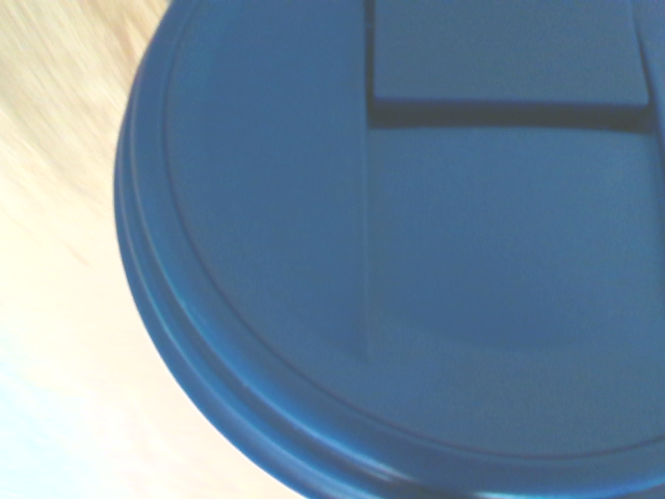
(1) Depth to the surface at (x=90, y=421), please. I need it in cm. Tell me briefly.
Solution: 42.7 centimeters.
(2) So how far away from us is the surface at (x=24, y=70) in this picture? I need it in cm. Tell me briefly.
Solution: 29.4 centimeters.
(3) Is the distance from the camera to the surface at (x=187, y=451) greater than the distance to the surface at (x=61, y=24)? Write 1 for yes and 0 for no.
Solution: 1
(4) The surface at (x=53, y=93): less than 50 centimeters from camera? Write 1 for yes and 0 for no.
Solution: 1
